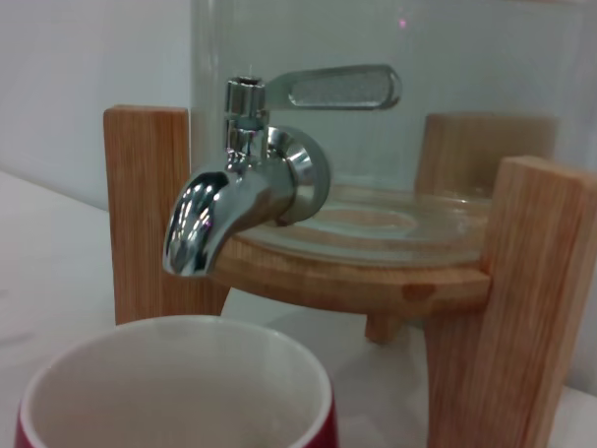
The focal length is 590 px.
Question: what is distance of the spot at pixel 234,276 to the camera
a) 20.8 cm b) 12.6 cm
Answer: a

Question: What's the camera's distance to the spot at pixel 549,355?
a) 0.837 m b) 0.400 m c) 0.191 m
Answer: c

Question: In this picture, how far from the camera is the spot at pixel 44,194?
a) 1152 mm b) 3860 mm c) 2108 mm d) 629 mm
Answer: d

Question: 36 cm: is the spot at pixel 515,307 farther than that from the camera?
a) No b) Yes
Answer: a

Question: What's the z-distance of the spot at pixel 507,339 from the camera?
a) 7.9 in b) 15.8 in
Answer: a

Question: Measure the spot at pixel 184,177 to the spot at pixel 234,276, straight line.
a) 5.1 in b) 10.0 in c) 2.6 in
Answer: c

